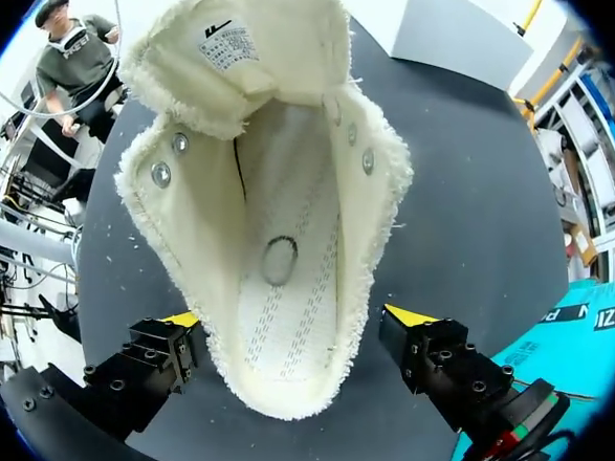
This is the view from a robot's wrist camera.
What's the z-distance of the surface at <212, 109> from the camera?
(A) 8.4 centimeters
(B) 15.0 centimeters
A
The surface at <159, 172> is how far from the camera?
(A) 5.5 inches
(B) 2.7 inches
B
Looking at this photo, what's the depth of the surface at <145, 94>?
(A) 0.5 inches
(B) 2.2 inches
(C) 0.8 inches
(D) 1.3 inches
B
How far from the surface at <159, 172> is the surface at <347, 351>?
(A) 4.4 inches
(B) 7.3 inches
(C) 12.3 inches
A
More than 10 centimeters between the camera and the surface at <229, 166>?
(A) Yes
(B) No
A
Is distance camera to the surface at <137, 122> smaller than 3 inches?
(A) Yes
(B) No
B
